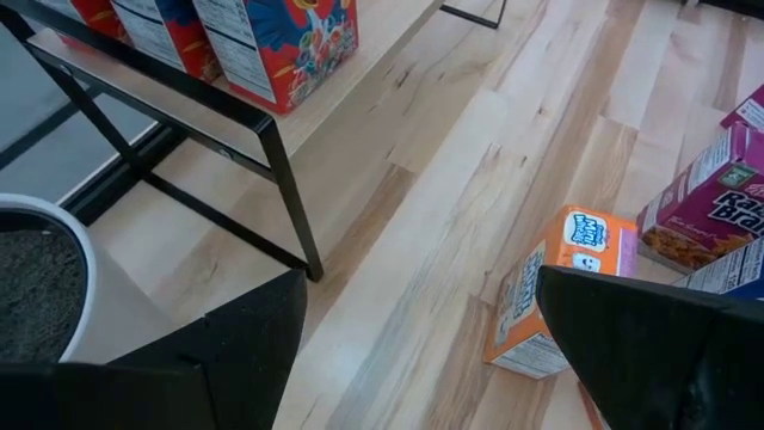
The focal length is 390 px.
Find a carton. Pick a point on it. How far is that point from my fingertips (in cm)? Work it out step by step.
Where the fingertips would meet: pixel (420, 286), depth ≈ 11.0 cm
Carton: pixel (282, 41), depth ≈ 18.4 cm
Forward = object depth − fingertip depth = 18.4 − 11.0 = 7.4 cm
Right of the fingertips ≈ -5.9 cm
Down from the fingertips ≈ -10.4 cm
Total distance = √(forward² + right² + down²) = √(7.4² + (-5.9)² + (-10.4)²) = 14.1 cm
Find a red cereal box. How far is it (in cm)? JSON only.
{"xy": [162, 24], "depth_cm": 18.3}
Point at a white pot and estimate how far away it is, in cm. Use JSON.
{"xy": [123, 323], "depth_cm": 19.2}
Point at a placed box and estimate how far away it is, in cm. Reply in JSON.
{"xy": [587, 243], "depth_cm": 20.1}
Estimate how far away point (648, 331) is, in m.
0.07
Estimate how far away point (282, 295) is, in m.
0.09
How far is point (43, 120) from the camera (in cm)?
149.6
